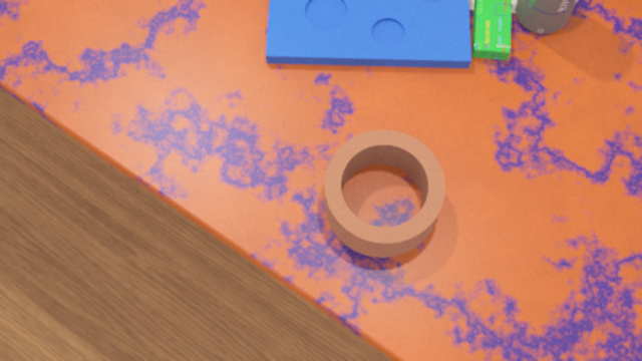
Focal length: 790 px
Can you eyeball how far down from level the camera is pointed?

70 deg

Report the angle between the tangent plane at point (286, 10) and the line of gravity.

90 deg

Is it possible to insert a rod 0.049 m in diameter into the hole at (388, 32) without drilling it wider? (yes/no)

no

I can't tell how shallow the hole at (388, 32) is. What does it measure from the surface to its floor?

0.005 m

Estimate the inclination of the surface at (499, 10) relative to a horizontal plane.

0 deg

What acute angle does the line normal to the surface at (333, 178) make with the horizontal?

90 deg

